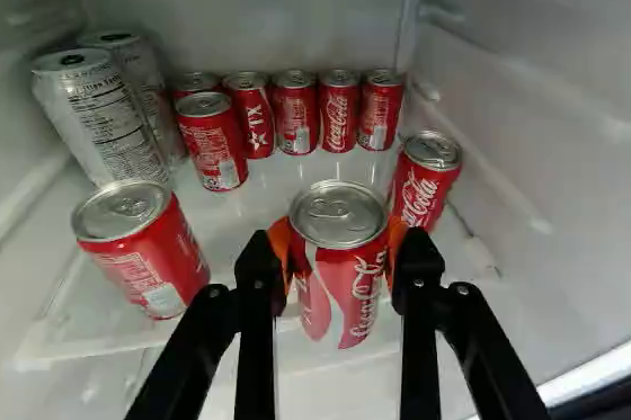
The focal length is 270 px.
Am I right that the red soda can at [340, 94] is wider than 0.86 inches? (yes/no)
yes
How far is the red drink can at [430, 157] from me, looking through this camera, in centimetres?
22.3
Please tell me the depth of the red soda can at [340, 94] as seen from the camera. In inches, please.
13.3
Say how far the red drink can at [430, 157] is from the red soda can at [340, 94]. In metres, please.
0.163
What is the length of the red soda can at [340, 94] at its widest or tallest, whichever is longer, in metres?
0.111
